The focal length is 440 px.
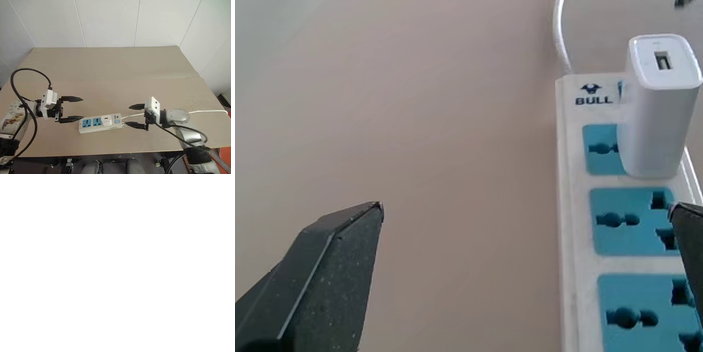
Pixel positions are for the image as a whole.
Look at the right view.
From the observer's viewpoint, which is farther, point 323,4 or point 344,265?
point 323,4

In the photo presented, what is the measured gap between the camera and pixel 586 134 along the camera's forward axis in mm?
200

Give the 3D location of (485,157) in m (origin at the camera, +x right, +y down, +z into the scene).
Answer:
(0.010, -0.010, 0.250)

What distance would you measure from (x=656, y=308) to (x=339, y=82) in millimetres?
270

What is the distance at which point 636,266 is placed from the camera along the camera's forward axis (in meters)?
0.150

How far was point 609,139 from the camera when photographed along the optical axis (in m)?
0.195

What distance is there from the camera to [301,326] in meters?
0.063

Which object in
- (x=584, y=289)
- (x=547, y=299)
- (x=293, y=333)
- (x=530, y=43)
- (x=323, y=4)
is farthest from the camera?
(x=323, y=4)

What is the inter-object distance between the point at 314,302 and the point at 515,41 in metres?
0.296

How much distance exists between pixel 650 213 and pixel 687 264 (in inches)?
2.91

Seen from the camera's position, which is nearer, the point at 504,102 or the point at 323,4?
the point at 504,102

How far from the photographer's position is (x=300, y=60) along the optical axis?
0.360 metres

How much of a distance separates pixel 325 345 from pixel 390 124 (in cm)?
22.3

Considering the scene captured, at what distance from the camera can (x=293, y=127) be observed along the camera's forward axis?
11.68 inches

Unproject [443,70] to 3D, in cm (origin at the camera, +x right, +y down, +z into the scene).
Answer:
(-1.8, -7.5, 31.8)

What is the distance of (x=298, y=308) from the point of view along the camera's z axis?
0.063 metres

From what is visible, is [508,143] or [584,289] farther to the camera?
[508,143]

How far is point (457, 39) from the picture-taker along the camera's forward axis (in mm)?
348

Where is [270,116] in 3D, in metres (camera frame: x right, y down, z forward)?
(-0.136, -0.041, 0.309)

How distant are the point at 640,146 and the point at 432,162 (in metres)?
0.122

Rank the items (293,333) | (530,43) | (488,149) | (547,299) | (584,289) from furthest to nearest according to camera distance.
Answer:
(530,43)
(488,149)
(547,299)
(584,289)
(293,333)

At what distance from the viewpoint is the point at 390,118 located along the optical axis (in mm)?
287

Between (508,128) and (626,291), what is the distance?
14.1cm
